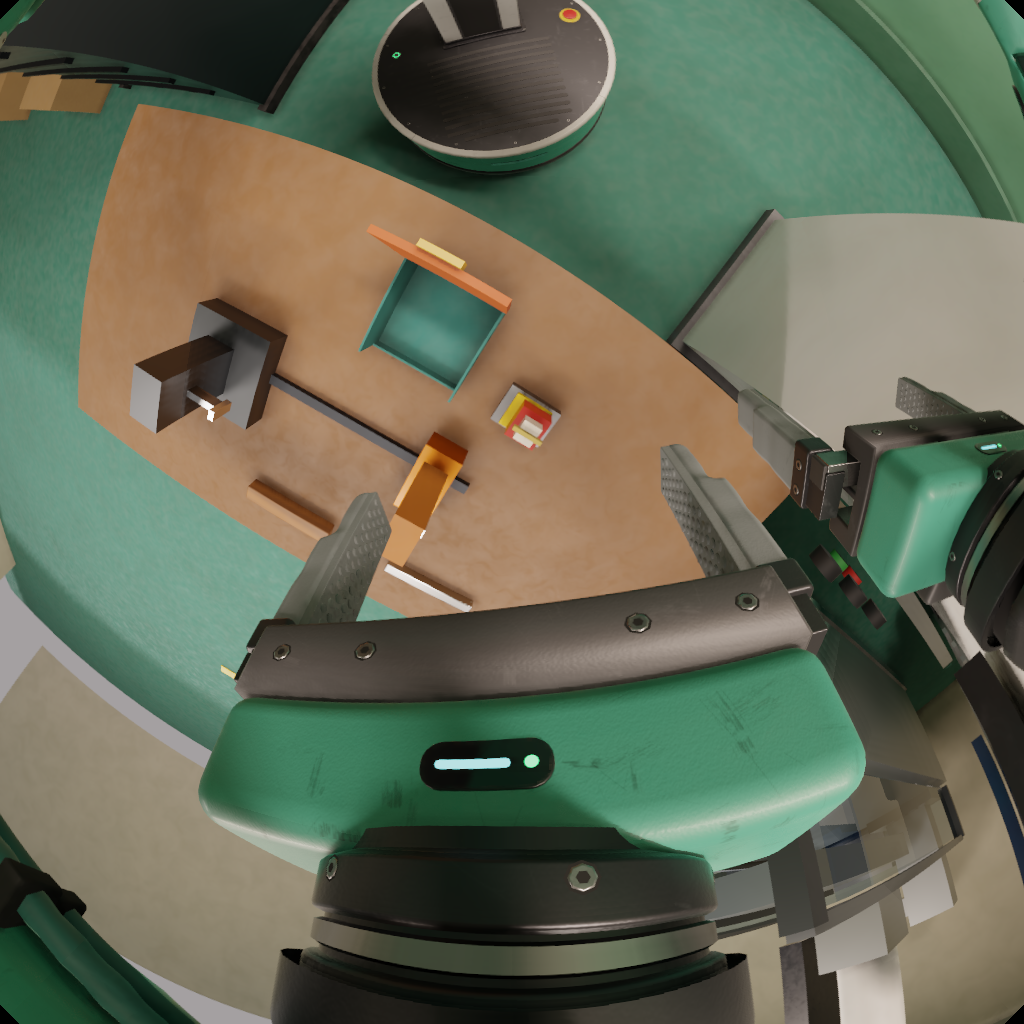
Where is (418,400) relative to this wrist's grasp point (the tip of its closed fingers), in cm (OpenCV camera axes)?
(-14.0, -15.6, 44.2)

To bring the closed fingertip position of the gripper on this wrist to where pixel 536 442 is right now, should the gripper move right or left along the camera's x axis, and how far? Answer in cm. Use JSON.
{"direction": "right", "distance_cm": 2.9}

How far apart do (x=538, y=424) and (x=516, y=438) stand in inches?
1.35

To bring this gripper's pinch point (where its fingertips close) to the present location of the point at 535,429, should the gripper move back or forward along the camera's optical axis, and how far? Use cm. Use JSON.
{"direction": "forward", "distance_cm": 37.5}

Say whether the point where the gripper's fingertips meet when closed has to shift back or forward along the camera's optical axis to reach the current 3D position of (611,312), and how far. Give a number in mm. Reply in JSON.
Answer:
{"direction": "forward", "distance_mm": 353}

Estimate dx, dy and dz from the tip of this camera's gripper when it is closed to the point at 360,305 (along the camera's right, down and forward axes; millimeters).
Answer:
(-217, -283, 367)

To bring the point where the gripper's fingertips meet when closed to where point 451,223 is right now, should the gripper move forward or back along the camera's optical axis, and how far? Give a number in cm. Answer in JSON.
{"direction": "forward", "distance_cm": 30.2}

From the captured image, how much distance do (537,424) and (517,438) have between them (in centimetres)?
3.2

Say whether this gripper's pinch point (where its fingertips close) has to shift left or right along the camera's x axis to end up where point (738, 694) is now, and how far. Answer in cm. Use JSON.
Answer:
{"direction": "right", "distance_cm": 3.0}

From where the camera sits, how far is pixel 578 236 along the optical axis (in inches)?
40.84

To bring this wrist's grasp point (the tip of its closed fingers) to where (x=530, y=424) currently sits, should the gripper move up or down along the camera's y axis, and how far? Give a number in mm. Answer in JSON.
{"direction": "up", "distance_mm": 103}

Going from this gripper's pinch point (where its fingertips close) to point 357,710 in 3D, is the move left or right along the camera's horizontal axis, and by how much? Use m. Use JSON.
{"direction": "left", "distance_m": 0.028}

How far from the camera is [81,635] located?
2.832 m

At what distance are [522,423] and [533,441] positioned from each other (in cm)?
2.7

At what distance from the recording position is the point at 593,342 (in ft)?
1.779

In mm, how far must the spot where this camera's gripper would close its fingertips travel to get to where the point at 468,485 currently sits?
510

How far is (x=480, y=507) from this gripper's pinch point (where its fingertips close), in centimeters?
53.6

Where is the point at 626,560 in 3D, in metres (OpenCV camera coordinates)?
(0.202, 0.086, 0.735)

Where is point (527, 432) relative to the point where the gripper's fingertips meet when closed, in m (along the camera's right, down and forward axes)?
(0.017, -0.093, 0.375)

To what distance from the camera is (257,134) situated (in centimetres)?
37.6
